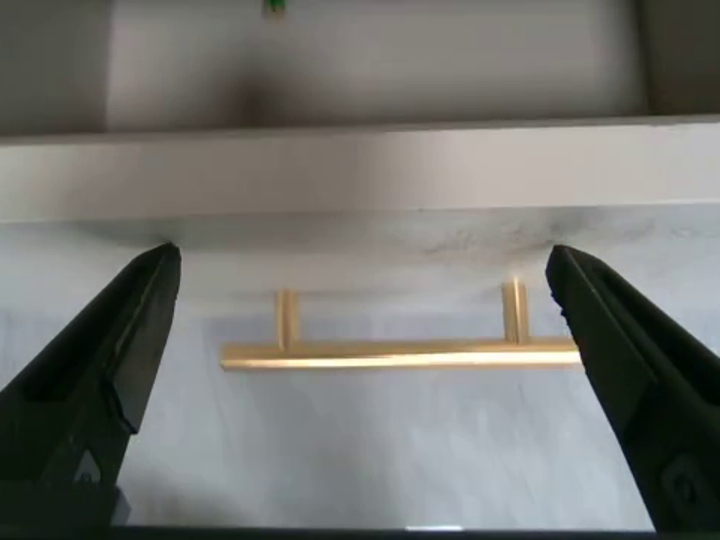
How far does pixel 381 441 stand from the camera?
294mm

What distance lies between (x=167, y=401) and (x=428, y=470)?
0.537 ft

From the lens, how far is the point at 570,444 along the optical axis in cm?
29.7

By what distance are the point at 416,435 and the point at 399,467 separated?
2.1 centimetres

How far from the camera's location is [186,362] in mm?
297

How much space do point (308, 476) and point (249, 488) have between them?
0.04 meters

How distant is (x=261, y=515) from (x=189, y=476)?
0.05 meters

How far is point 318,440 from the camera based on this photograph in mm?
293

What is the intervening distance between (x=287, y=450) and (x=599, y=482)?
185mm

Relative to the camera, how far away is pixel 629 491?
0.30m

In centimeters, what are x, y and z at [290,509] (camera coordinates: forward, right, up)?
(28.9, -4.2, -14.2)

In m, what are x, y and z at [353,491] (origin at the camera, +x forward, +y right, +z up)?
(0.290, -0.005, -0.131)

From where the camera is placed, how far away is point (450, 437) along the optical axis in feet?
0.97

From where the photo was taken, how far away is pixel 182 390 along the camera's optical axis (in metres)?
0.29

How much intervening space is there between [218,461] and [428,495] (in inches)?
5.00

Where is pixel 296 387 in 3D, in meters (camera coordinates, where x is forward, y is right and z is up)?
(0.296, -0.039, -0.071)

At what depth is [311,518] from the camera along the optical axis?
0.29 metres

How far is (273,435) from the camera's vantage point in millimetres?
292
